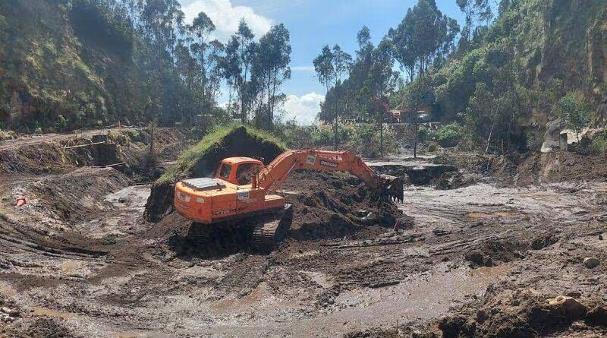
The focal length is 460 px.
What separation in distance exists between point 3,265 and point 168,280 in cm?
357

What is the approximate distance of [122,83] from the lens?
44.9 m

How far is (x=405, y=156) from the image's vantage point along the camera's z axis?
3847 centimetres

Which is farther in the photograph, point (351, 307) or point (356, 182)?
point (356, 182)

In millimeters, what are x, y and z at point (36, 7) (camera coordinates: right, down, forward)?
(-21490, -12924, 37250)

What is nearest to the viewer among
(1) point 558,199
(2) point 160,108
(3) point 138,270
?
(3) point 138,270

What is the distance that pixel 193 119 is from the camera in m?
52.1

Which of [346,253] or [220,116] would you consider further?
[220,116]

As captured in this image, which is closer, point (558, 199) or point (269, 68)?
point (558, 199)

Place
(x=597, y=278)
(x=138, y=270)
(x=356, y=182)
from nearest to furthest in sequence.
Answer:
(x=597, y=278) < (x=138, y=270) < (x=356, y=182)

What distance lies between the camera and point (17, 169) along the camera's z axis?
19.8 metres

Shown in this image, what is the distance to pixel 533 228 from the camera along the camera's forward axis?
1402 cm

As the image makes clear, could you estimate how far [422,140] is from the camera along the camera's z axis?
147 ft

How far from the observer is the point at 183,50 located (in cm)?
5481

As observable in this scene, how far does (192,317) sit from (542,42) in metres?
38.1

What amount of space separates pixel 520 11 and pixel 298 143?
29.0 meters

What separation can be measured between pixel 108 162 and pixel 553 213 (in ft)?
78.2

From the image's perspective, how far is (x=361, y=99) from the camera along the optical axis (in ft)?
190

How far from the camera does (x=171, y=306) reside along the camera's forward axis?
8867mm

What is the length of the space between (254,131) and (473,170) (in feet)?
46.4

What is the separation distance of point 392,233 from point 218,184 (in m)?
5.50

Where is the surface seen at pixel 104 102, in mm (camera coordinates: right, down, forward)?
(-16486, -5527, 38375)

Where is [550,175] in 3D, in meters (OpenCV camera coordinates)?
(12.32, 0.34, 23.12)
